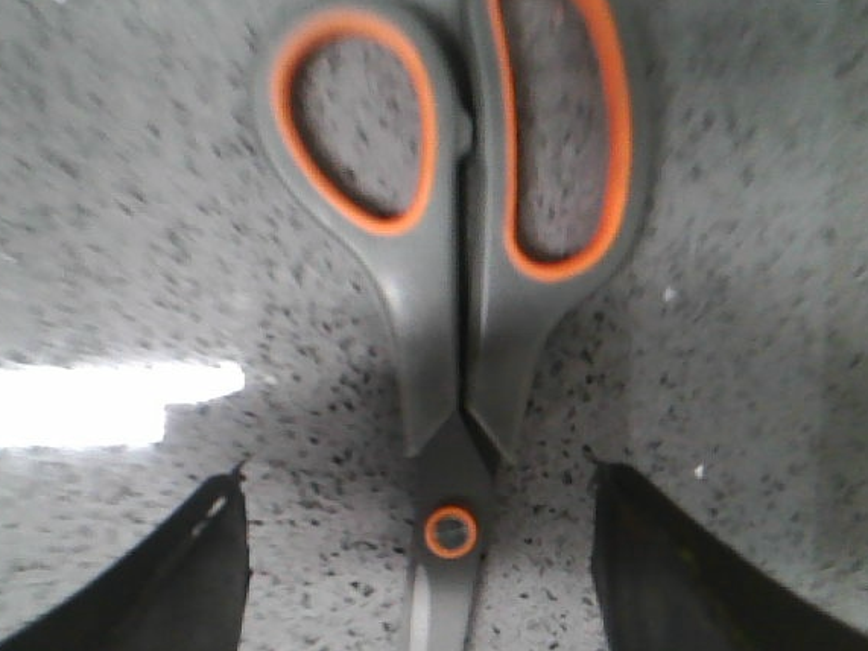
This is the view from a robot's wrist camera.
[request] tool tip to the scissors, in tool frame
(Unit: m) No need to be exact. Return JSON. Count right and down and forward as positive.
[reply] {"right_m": 0.01, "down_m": -0.02, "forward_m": 0.04}
